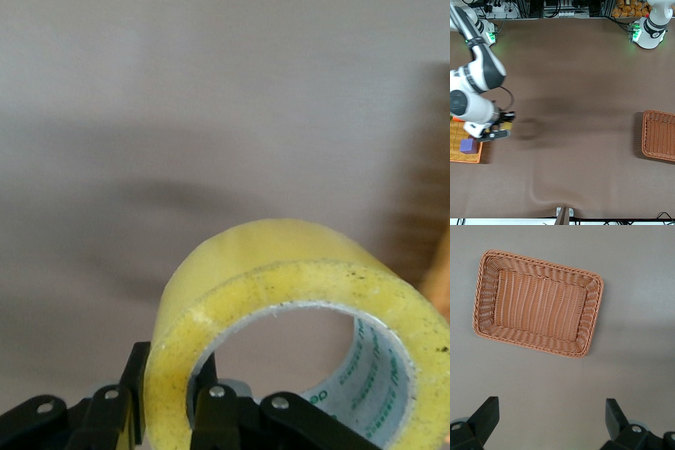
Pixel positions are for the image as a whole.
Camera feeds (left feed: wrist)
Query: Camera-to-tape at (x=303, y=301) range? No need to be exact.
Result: about 5 inches
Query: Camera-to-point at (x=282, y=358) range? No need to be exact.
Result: about 14 inches
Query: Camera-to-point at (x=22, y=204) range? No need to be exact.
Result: about 13 inches
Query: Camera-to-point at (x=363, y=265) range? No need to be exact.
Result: about 5 inches
